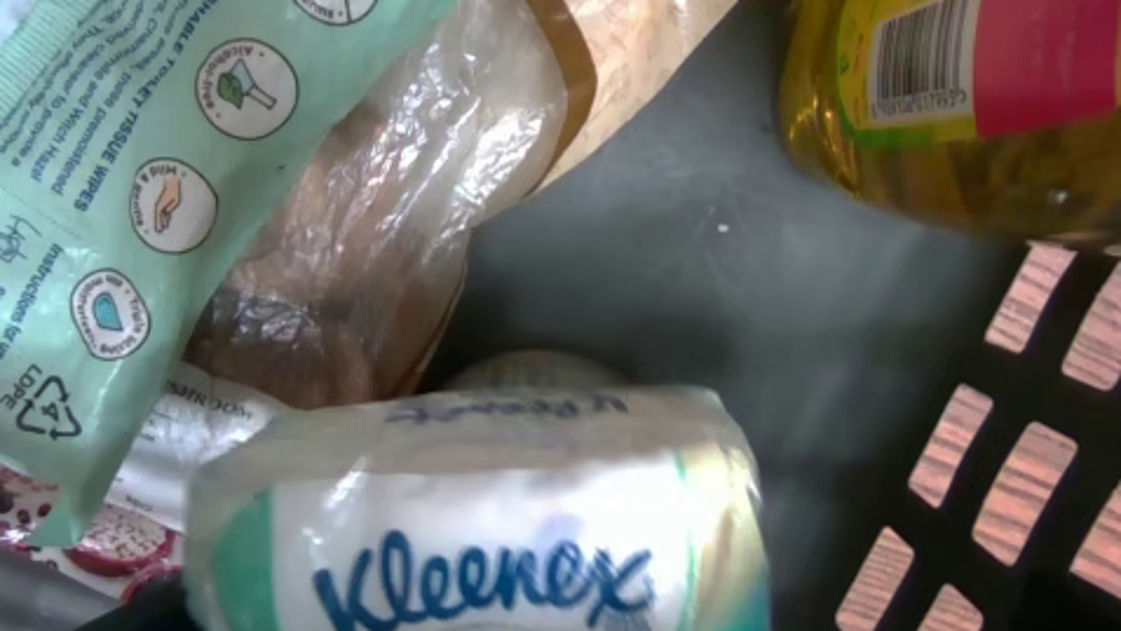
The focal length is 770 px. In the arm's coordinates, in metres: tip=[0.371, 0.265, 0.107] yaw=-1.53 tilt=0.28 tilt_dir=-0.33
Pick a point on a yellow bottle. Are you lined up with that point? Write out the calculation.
Yellow bottle: at (1084, 73)
Where the gripper would land: (623, 599)
Offset right in the picture ≈ 0.049 m
Offset up in the picture ≈ 0.063 m
Picture right, in the arm's axes = (cos(yaw), sin(yaw)) = (cos(-1.53), sin(-1.53)) = (0.041, -0.999)
Picture up, in the arm's axes = (-sin(yaw), cos(yaw)) = (0.999, 0.041)
Move = offset right × picture right + offset up × picture up = 0.049 × (0.041, -0.999) + 0.063 × (0.999, 0.041) = (0.065, -0.046) m
Target = tip + move = (0.371, 0.265) + (0.065, -0.046) = (0.436, 0.219) m
Length of the move = √(0.065² + (-0.046)²) = 0.080 m
Lined up (within 0.02 m)? 0.080 ≥ 0.02, so no
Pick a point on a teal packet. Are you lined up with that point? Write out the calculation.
Teal packet: at (130, 50)
Where the gripper would land: (623, 599)
Offset right in the picture ≈ -0.064 m
Offset up in the picture ≈ 0.069 m
Picture right, in the arm's axes = (cos(yaw), sin(yaw)) = (cos(-1.53), sin(-1.53)) = (0.041, -0.999)
Picture up, in the arm's axes = (-sin(yaw), cos(yaw)) = (0.999, 0.041)
Move = offset right × picture right + offset up × picture up = -0.064 × (0.041, -0.999) + 0.069 × (0.999, 0.041) = (0.066, 0.067) m
Target = tip + move = (0.371, 0.265) + (0.066, 0.067) = (0.437, 0.332) m
Length of the move = √(0.066² + 0.067²) = 0.094 m
Lined up (within 0.02 m)? 0.094 ≥ 0.02, so no
